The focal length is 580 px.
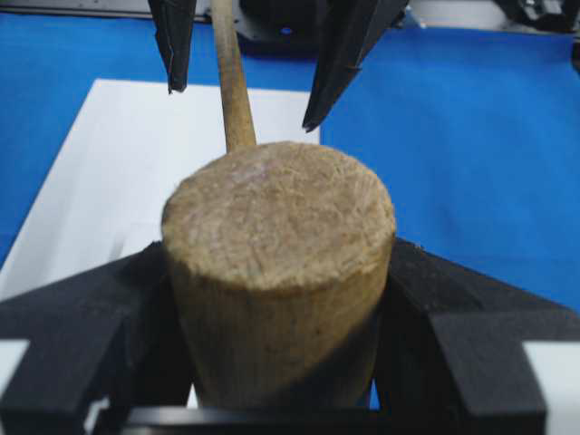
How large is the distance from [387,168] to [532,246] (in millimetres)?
134

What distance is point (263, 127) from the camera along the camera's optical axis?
53.6cm

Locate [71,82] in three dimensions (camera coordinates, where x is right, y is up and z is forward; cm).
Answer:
(-20.9, 13.2, 57.5)

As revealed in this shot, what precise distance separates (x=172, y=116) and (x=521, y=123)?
1.103 ft

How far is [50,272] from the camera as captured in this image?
0.41 meters

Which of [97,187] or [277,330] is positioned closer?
[277,330]

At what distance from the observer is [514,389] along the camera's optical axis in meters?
0.08

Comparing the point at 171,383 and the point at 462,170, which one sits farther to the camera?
the point at 462,170

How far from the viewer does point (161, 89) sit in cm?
57.1

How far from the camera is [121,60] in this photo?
609 millimetres

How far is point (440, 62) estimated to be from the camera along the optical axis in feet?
2.09

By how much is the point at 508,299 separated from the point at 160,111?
0.48 m

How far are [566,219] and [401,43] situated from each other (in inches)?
11.47

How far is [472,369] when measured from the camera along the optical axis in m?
0.09

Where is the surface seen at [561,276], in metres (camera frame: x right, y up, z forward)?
(0.209, -0.046, 0.427)

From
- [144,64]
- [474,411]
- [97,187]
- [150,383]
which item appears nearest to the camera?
[474,411]

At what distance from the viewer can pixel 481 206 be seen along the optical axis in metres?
0.48

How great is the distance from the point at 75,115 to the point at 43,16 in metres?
0.21

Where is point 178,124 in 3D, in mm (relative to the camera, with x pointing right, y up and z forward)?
(-94, 83, 532)

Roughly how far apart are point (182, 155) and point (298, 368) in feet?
1.40

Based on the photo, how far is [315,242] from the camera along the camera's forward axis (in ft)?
0.29

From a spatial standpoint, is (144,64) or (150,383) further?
(144,64)

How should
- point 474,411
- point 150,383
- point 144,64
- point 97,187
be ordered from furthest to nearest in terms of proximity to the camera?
point 144,64 → point 97,187 → point 150,383 → point 474,411
